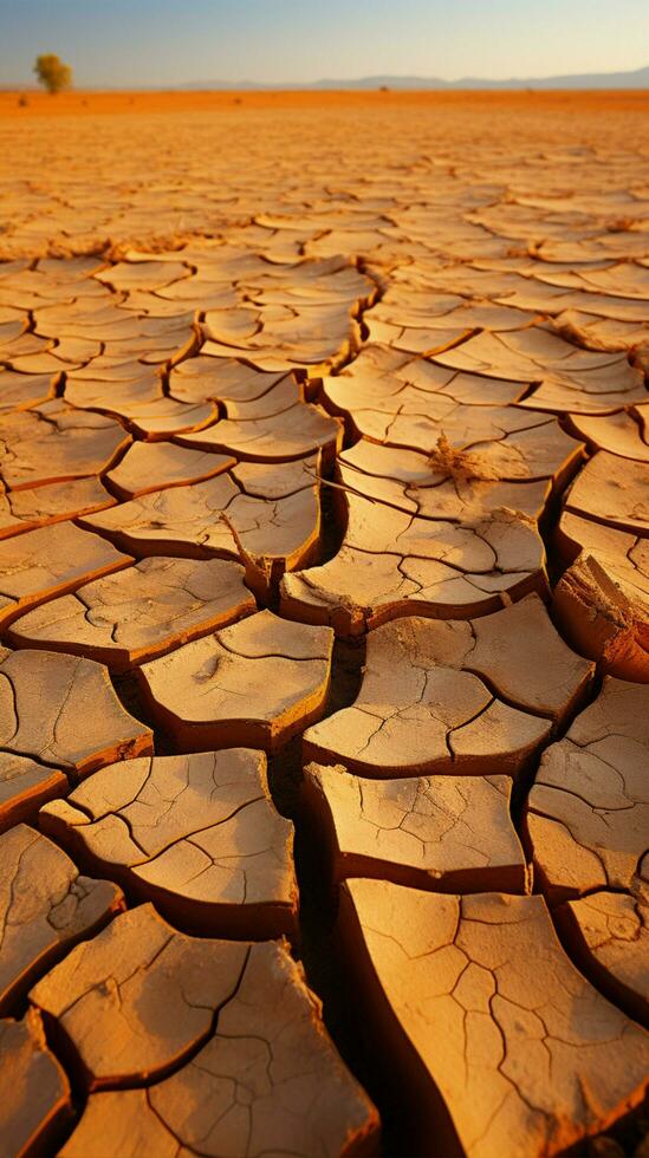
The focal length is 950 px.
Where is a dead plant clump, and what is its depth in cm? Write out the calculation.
Position in the image: (461, 463)
Opposite edges: (430, 453), (498, 477)
Size in the image = √((498 − 430)² + (477 − 453)²) = 72 px
Actual size ≈ 13.0 cm
Depth = focal length × actual size / size in the image = 950 × 13.0 / 72 = 171.5 cm
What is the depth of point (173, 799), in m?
1.16
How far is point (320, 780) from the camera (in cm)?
115.5
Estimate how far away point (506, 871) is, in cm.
107.4
